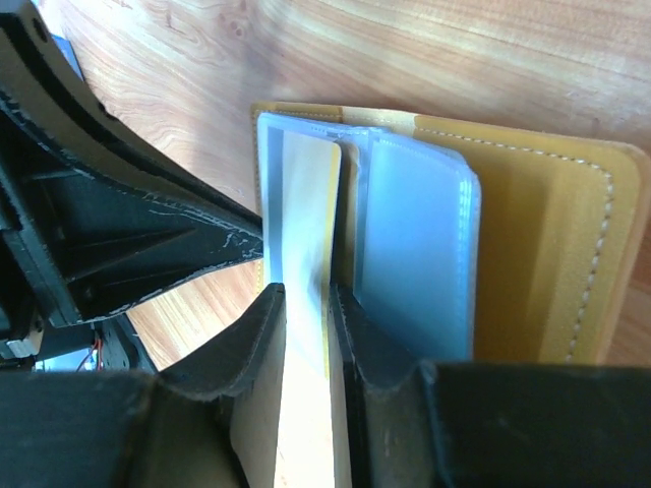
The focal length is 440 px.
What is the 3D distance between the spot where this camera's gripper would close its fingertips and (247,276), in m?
0.079

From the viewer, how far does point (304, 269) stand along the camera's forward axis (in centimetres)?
15.7

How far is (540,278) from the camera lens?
3.99 inches

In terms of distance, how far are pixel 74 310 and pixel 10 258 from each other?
28mm

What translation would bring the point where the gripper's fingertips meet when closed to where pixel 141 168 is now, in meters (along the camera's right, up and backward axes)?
(-0.055, 0.045, -0.009)

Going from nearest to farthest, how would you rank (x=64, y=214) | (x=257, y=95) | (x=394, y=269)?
(x=394, y=269)
(x=64, y=214)
(x=257, y=95)

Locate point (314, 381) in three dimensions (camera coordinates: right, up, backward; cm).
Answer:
(-0.5, -6.0, -19.2)

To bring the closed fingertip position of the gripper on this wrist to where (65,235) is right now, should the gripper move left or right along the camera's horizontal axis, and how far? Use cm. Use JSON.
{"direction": "left", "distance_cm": 7.7}

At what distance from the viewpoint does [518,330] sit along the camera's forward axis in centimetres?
10.8

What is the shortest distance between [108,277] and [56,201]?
0.124 ft

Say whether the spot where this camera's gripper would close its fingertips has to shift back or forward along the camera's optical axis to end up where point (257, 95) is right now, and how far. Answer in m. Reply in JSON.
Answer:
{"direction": "forward", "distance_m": 0.044}

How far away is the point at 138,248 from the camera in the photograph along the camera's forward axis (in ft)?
0.517

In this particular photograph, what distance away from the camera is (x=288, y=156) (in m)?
0.154

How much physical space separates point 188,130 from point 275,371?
0.177 metres

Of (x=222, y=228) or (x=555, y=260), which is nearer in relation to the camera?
(x=555, y=260)

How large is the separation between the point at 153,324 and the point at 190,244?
19.9cm

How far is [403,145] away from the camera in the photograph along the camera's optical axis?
0.364 feet

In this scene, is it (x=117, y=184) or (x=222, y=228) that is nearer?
(x=117, y=184)

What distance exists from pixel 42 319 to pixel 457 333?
5.49 inches

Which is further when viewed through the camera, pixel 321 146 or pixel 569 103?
pixel 321 146

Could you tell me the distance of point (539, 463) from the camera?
3.1cm

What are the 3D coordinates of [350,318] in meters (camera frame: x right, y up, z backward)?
(0.006, -0.018, -0.107)

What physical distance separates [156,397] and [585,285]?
0.090 m

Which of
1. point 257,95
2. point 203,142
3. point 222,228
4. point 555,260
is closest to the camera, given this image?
point 555,260

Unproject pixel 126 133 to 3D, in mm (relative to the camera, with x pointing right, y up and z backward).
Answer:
(-74, 41, -158)

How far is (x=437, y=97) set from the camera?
129 millimetres

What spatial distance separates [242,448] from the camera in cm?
6.3
